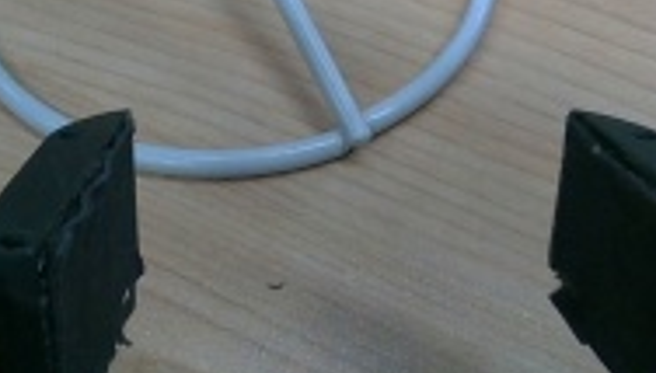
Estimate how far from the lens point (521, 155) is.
around 0.164 m
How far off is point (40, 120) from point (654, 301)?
around 0.123 m
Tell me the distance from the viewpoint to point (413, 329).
around 0.142 m
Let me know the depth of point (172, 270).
around 0.145 m
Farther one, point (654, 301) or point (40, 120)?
point (40, 120)
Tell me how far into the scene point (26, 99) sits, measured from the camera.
around 0.159 m
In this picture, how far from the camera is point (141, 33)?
around 0.176 m
